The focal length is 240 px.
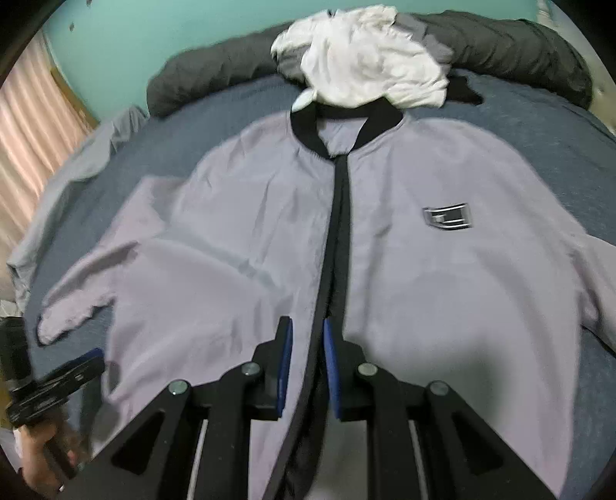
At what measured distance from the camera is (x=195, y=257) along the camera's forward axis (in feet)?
0.772

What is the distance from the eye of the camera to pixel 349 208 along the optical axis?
0.730 feet

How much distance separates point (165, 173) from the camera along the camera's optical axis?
413 millimetres

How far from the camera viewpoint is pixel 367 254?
19.7 cm

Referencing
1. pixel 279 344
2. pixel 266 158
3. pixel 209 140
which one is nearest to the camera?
pixel 279 344

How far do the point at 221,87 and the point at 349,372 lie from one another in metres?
0.940

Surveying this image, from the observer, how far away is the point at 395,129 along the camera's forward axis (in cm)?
27.3

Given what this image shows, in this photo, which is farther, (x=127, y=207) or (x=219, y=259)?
(x=127, y=207)

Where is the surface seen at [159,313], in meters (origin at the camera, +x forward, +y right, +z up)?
(0.214, -0.158, -0.052)

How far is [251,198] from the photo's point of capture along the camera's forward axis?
262 millimetres

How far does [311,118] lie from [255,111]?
225mm

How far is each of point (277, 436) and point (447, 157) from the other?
0.323 m

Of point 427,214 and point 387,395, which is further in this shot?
point 427,214

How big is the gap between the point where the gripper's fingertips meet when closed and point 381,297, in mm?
72

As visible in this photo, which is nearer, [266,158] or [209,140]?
[266,158]

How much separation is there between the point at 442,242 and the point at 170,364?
0.272 meters

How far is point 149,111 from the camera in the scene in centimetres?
68.3

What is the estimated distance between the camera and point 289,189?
25.9cm

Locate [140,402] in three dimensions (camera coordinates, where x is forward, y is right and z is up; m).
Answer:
(0.165, -0.171, -0.140)

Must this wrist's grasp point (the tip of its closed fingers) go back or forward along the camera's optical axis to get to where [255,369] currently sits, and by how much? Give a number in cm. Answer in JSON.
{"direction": "back", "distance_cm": 5.0}

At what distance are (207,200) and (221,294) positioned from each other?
0.137 m

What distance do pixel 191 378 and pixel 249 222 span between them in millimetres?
166

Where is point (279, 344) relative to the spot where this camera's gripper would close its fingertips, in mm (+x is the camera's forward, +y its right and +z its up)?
(-32, -13, 3)

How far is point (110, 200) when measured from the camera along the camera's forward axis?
0.467 metres

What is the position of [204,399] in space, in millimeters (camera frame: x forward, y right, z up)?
(69, -37, -48)

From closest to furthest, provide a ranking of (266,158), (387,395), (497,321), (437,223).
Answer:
(387,395)
(497,321)
(437,223)
(266,158)

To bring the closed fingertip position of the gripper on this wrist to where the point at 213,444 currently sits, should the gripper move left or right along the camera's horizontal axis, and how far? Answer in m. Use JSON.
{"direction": "left", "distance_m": 0.026}
